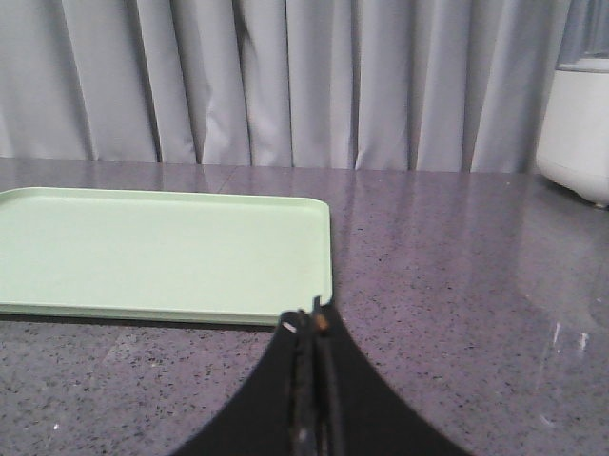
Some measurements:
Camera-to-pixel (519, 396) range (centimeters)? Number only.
25.8
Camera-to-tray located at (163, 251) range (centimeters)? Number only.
41.8
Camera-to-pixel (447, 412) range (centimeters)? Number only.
24.6
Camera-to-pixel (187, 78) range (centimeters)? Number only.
74.4
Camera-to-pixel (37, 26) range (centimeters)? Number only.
70.8
